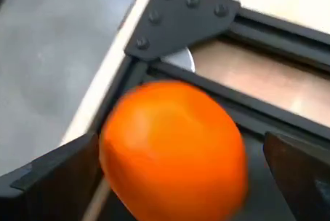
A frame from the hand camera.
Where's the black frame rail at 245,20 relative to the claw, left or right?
right
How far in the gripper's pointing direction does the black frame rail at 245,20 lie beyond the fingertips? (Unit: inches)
3.0in
